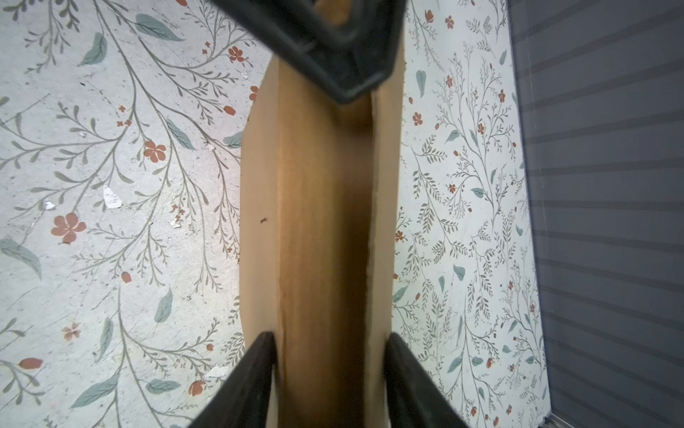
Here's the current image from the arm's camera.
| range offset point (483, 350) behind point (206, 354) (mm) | 179 |
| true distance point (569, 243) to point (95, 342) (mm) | 662 |
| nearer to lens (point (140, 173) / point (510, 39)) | point (140, 173) |
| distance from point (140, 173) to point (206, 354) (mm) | 153 |
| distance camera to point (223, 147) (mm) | 212 |
